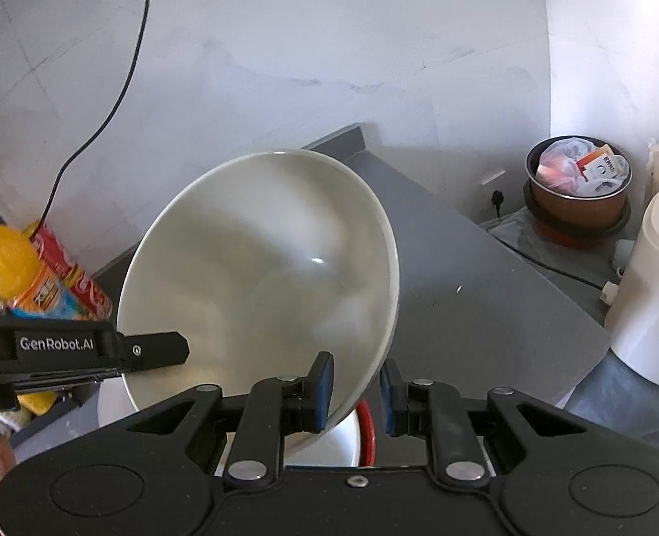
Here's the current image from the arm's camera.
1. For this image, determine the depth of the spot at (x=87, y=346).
Around 4.5 in
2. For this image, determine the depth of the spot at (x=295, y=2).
Around 17.7 in
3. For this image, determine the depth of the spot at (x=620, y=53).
Around 19.4 in
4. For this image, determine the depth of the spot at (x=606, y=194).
Around 20.8 in
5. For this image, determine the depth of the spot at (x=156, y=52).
Around 16.3 in
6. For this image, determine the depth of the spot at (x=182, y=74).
Around 17.7 in
